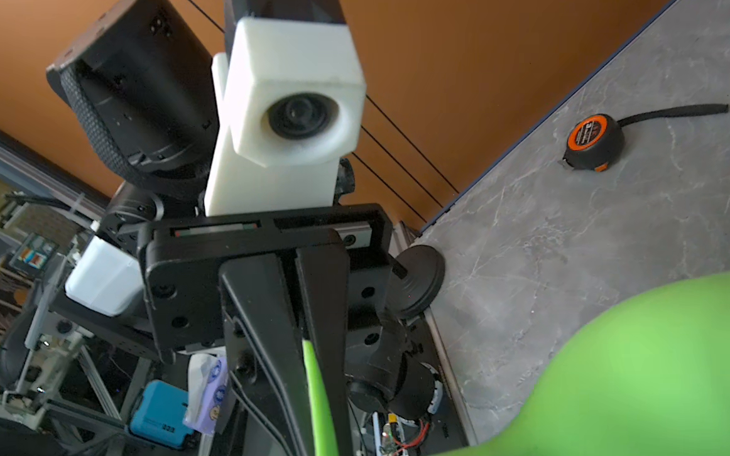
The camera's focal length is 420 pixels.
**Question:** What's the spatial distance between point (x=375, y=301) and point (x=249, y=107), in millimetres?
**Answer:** It's about 113 mm.

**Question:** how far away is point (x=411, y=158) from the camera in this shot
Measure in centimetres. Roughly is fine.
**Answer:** Point (x=411, y=158) sits about 68 cm away.

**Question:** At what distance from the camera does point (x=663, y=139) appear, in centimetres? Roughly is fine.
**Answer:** About 46 cm.

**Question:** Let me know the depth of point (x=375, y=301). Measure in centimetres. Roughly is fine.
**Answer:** About 20 cm from the camera.

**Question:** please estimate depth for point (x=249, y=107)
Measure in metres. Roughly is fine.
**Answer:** Depth: 0.12 m.

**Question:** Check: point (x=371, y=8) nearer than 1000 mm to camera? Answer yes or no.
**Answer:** yes

